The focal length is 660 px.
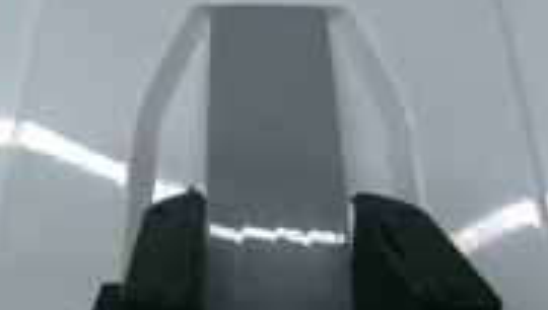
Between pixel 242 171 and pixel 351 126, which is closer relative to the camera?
pixel 242 171

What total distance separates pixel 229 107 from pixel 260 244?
0.029 metres

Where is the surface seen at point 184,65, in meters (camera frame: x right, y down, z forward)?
(-0.020, -0.020, 0.147)

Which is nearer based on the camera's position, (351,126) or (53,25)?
(351,126)

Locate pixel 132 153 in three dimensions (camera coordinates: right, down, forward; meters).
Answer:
(-0.028, 0.000, 0.130)

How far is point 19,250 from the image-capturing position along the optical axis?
114mm

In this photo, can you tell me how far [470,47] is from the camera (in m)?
0.153

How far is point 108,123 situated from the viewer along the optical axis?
5.34 inches

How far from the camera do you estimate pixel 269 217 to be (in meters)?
0.107

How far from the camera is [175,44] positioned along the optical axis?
0.497 feet

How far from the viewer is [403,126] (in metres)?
0.137

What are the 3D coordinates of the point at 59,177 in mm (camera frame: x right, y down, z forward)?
(-42, 4, 126)

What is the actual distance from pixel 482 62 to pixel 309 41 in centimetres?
4.2

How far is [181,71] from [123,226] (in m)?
0.043

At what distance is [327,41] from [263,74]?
1.6 centimetres

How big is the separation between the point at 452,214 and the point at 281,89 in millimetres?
38

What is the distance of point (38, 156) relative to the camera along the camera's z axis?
130 mm

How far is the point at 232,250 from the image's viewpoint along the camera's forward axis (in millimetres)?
102

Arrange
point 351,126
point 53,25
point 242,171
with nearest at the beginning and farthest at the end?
1. point 242,171
2. point 351,126
3. point 53,25

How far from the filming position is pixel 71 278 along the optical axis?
0.363ft

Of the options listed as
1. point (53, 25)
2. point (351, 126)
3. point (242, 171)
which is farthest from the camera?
point (53, 25)
